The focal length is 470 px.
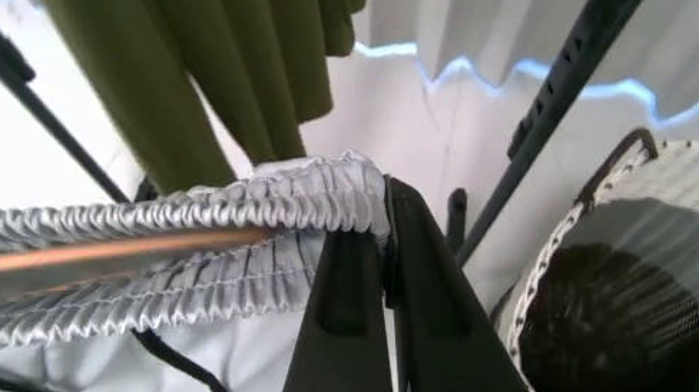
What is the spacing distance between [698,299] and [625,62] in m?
0.639

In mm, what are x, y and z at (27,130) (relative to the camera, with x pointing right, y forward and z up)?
(-869, 1211, 176)

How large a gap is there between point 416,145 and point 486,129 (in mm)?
193

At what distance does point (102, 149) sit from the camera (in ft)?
3.882

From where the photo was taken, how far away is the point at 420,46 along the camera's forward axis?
51.89 inches

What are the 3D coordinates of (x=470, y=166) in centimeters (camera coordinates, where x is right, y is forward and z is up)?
(29.9, 115.8, 7.2)

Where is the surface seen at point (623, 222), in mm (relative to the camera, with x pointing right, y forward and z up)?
(487, 824, -47)

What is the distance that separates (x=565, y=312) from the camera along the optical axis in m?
0.966

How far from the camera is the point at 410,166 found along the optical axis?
1161 mm

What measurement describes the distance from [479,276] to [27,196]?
3.618 feet

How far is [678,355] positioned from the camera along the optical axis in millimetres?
844

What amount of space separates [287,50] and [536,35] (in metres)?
0.865

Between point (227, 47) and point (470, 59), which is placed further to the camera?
point (470, 59)

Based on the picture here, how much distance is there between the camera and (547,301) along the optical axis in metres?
0.968

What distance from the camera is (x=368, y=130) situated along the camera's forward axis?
122.3 centimetres

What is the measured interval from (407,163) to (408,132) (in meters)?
0.101

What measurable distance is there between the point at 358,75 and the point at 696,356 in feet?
3.279

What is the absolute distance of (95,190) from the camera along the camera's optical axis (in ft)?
3.671

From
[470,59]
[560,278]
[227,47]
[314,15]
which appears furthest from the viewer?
[470,59]

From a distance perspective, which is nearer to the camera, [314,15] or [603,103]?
[314,15]

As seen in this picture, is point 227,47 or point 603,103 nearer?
point 227,47

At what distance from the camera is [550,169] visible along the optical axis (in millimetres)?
1171

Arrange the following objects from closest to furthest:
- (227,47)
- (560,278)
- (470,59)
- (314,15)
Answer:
(227,47)
(314,15)
(560,278)
(470,59)
